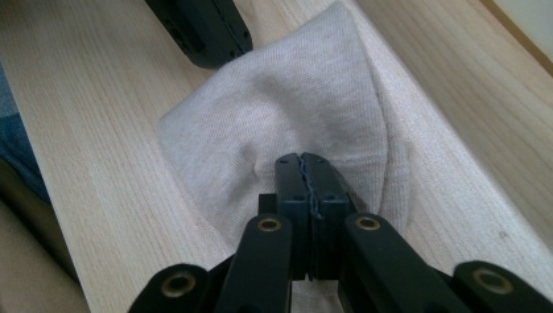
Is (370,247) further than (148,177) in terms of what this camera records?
No

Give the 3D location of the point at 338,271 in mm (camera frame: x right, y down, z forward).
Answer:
(14, 26, 65)

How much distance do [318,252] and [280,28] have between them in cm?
10.8

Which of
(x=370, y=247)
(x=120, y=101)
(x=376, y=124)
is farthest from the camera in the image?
(x=120, y=101)

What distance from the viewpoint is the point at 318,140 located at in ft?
0.31

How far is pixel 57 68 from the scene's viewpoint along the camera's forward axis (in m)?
0.14

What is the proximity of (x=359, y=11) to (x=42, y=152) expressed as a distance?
16.4cm

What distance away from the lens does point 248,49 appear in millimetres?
121

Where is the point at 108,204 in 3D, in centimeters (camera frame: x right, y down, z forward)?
(-7.5, 2.1, 12.7)

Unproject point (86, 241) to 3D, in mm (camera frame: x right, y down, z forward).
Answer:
(-84, 37, 125)

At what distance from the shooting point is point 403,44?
12.5cm

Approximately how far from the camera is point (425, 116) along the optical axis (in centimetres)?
11.8

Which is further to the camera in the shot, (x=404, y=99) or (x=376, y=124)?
(x=404, y=99)

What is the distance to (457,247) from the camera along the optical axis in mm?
107

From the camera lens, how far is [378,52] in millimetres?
126

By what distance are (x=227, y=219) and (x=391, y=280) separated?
0.224 ft

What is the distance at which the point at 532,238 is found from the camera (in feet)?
0.34

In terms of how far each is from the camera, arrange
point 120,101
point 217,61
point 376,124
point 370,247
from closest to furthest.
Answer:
1. point 370,247
2. point 376,124
3. point 217,61
4. point 120,101

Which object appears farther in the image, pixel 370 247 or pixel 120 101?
pixel 120 101

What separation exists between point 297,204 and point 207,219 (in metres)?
0.07

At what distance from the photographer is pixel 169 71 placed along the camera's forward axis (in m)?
0.14

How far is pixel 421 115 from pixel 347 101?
0.158 ft
